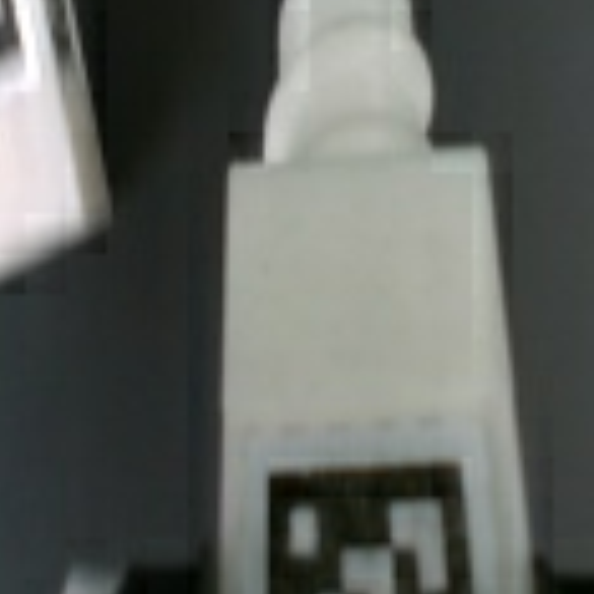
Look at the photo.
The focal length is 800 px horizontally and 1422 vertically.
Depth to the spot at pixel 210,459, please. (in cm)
Roughly 19 centimeters from the viewpoint.
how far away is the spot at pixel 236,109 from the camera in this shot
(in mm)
It's roughly 189 millimeters from the lens.
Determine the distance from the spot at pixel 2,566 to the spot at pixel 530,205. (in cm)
That's roughly 13 centimeters.
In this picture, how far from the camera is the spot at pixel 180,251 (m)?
It's roughly 0.19 meters from the lens.
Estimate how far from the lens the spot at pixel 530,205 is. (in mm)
The spot at pixel 530,205 sits about 194 millimeters away.
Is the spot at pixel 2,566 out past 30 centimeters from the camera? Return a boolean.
False
